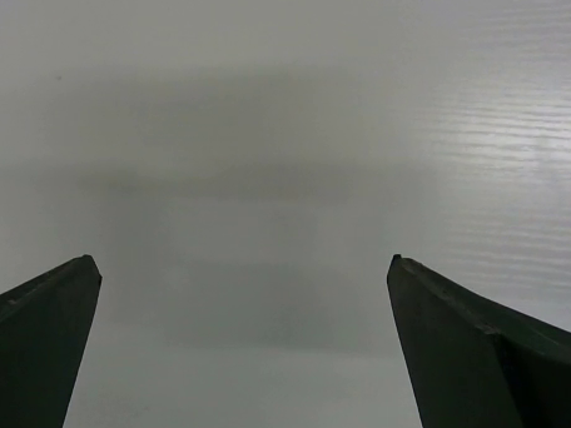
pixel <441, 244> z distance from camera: 22 cm
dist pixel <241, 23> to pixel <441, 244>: 13 cm
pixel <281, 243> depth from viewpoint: 23 cm
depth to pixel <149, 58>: 23 cm
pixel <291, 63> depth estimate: 22 cm
